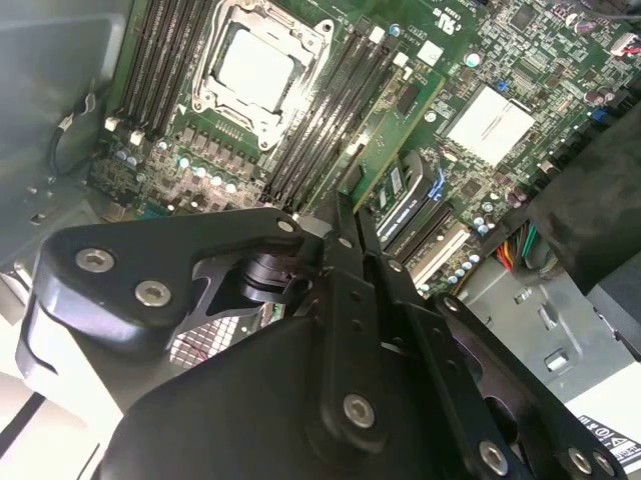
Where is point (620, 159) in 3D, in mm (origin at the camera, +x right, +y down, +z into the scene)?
(176, -45, 229)

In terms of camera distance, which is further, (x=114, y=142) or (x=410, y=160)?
(x=114, y=142)

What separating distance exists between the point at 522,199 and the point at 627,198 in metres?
0.085

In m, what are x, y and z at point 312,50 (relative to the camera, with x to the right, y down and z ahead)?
(-0.004, -0.125, 0.263)

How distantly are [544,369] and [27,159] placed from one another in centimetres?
34.6

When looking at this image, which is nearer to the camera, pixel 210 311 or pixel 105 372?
pixel 105 372

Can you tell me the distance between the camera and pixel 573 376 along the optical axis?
0.722ft

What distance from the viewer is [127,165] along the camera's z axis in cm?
32.8

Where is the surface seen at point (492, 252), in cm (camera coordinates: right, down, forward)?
(13.6, 1.2, 31.1)

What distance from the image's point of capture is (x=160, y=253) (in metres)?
0.084

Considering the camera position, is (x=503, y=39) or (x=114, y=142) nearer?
(x=503, y=39)

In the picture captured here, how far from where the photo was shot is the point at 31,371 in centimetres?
8.1

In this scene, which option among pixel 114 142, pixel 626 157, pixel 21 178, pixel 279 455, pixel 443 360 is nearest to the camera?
pixel 279 455

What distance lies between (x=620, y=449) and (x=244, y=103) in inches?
12.71

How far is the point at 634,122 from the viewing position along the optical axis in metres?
0.236

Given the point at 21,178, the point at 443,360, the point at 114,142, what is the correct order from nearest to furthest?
the point at 443,360
the point at 21,178
the point at 114,142

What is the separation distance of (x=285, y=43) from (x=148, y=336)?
0.240 meters

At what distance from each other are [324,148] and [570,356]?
210 mm

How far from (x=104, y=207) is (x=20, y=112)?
0.121m

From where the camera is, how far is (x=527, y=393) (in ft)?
0.317

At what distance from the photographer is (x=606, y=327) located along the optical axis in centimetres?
21.6

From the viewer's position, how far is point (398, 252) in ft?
1.136

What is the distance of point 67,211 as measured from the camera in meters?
0.277
